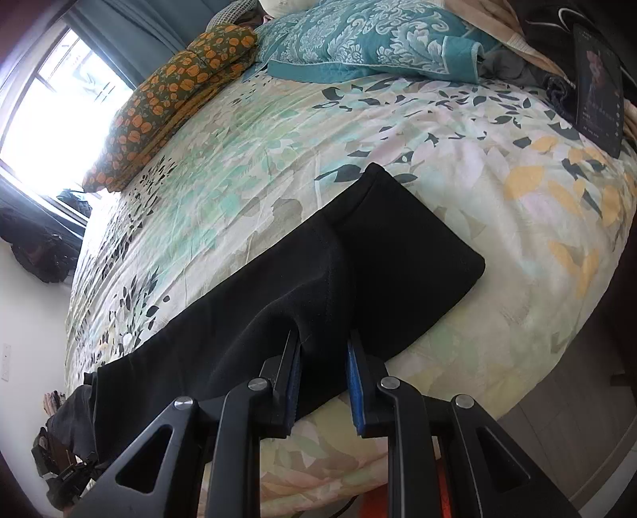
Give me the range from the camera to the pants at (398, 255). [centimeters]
16cm
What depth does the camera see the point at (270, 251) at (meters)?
0.21m
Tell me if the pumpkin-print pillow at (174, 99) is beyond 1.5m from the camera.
no
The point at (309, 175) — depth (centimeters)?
25cm
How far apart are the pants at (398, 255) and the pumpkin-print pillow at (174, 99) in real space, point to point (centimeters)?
102cm
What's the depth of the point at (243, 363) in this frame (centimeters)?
16cm
